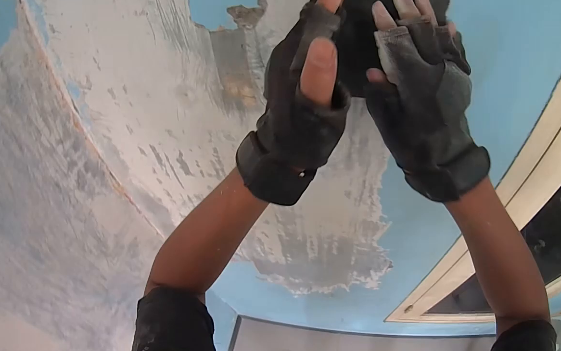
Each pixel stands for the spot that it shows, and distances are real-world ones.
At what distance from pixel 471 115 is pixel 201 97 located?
0.331m

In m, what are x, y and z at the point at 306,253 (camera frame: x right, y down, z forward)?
(0.057, 0.175, 0.654)

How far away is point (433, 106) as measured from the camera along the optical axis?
0.201 meters

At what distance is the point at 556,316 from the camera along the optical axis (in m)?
0.793

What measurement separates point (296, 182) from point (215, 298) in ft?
3.795

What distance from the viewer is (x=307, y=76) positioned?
0.172m

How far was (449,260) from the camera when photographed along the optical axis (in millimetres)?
584

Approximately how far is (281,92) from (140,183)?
485 millimetres

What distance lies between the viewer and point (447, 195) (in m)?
0.236

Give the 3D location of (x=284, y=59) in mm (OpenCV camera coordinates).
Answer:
(1, -79, 193)

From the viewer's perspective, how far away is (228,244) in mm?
324

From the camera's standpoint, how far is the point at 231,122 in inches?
15.34

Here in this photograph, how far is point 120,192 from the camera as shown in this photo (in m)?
0.610

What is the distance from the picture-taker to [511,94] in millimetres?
243

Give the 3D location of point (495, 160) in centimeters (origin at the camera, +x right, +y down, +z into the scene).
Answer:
(28.3, -2.2, 31.7)
